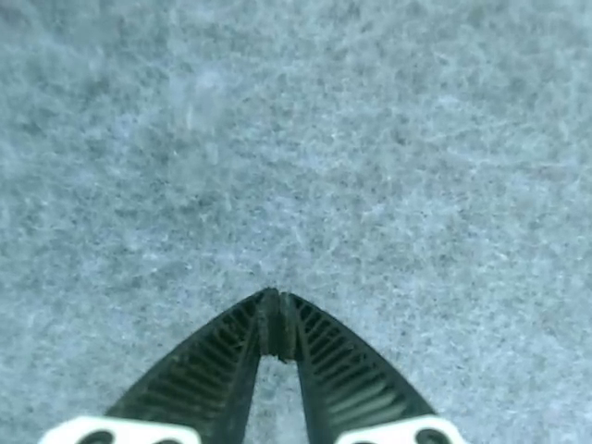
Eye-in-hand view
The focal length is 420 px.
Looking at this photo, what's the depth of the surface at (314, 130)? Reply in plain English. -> 12.4 cm.
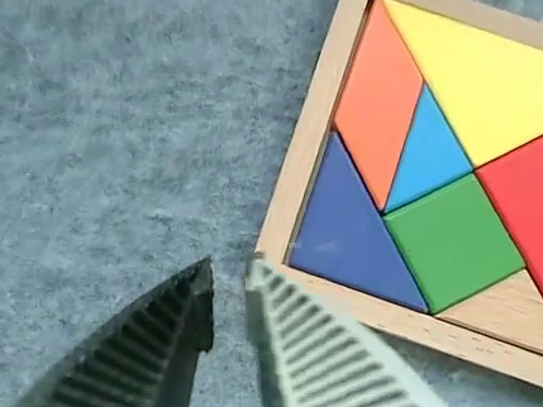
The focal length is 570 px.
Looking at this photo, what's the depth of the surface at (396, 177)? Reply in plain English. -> 19.5 cm.
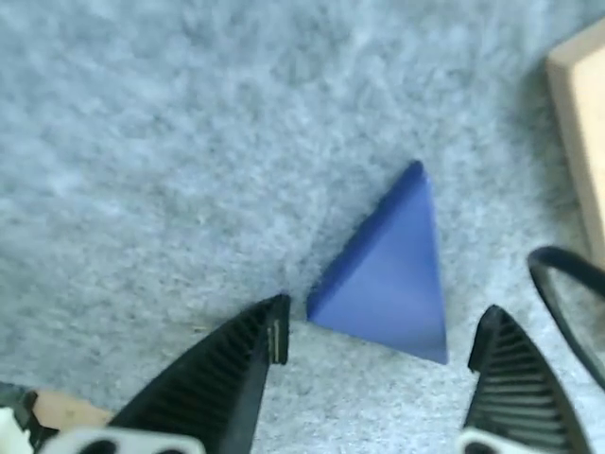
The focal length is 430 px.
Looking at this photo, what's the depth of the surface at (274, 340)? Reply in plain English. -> 10.8 cm.
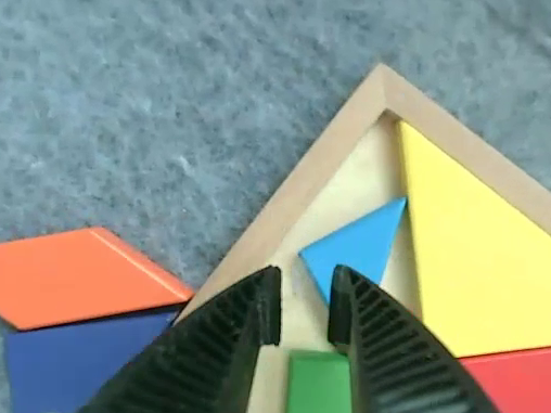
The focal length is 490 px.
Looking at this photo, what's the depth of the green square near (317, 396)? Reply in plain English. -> 13.8 cm.
